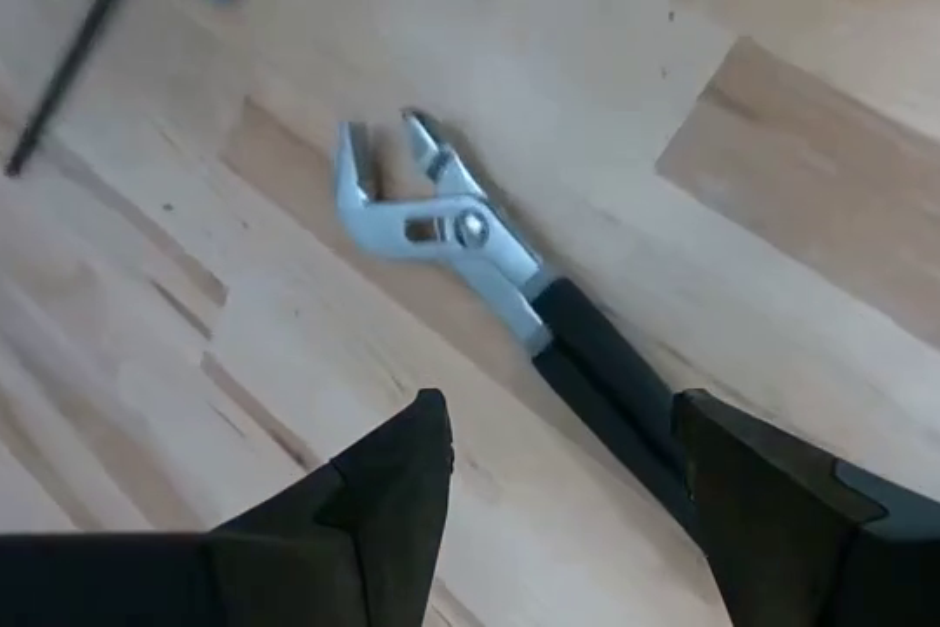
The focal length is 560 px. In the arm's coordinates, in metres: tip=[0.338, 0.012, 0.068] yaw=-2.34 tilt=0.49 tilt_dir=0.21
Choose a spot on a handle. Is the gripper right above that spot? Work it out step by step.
Handle: pixel (603, 380)
Going straight down, the gripper lands at: (637, 357)
Gap right in the picture ≈ -0.011 m
Gap up in the picture ≈ -0.008 m
Picture right, in the arm's axes = (cos(yaw), sin(yaw)) = (cos(-2.34), sin(-2.34)) = (-0.696, -0.718)
Picture up, in the arm's axes = (-sin(yaw), cos(yaw)) = (0.718, -0.696)
Move = gap right × picture right + gap up × picture up = -0.011 × (-0.696, -0.718) + (-0.008) × (0.718, -0.696) = (0.002, 0.013) m
Goal = tip + move = (0.338, 0.012) + (0.002, 0.013) = (0.340, 0.025) m
Distance to move = √(0.002² + 0.013²) = 0.013 m
Lined up (within 0.02 m)? 0.013 < 0.02, so yes
